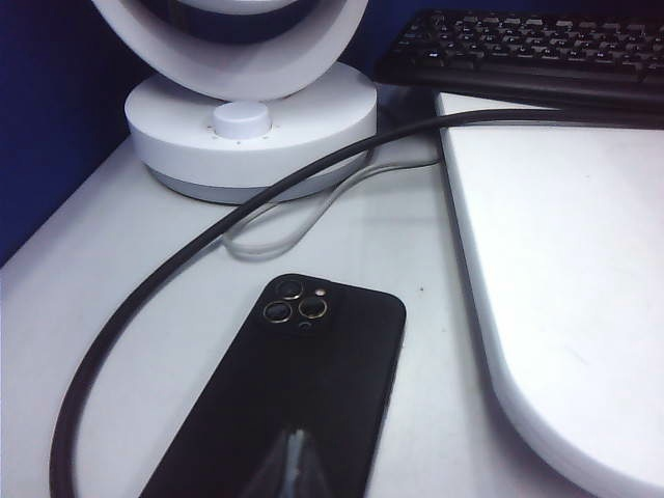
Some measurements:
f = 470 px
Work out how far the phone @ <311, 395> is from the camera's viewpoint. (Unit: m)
It's about 0.205 metres away.

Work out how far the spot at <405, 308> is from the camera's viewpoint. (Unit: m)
It's about 0.249 metres away.

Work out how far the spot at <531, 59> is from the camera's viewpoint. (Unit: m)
It's about 0.378 metres away.

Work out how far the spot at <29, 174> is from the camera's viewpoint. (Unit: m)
It's about 0.308 metres away.

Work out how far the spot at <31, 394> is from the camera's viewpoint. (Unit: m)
It's about 0.225 metres away.

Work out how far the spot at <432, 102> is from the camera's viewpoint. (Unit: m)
It's about 0.419 metres away.

